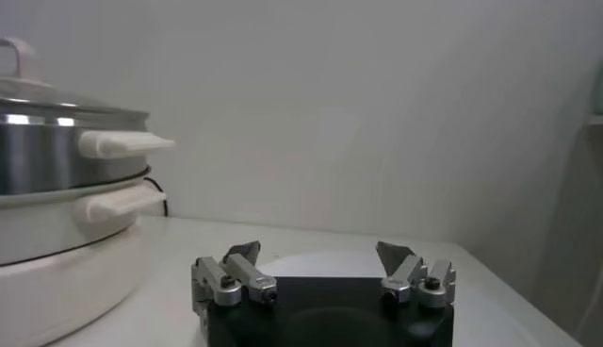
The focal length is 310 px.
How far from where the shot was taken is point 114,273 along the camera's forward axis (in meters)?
0.330

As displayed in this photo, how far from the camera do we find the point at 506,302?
1.409ft

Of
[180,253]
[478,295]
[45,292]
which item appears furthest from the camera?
[180,253]

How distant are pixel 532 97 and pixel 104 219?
73.7cm

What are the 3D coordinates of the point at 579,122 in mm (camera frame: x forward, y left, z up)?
(608, -546, 105)

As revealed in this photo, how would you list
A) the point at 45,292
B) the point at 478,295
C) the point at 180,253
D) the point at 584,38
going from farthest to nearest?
the point at 584,38 → the point at 180,253 → the point at 478,295 → the point at 45,292

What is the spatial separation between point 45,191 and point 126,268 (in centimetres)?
13.3

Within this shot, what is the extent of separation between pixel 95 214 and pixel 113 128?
8.6 cm

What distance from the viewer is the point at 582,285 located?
658 mm

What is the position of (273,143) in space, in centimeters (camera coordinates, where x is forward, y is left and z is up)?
(63.8, 6.5, 6.4)

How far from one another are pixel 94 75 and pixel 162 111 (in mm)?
162

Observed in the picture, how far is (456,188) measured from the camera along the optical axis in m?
0.639

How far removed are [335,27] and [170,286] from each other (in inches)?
20.80

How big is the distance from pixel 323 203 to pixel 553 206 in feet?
1.570

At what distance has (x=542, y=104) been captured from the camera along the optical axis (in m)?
0.605

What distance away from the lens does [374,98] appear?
61.5 centimetres

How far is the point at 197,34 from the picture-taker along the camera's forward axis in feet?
2.014

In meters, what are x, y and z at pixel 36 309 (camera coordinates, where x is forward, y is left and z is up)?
(0.264, 0.232, -0.116)

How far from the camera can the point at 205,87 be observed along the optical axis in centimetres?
63.1

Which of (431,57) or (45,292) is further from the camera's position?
(431,57)

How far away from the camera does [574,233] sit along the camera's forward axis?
0.642 m

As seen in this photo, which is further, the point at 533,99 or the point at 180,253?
the point at 533,99

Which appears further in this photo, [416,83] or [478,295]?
[416,83]
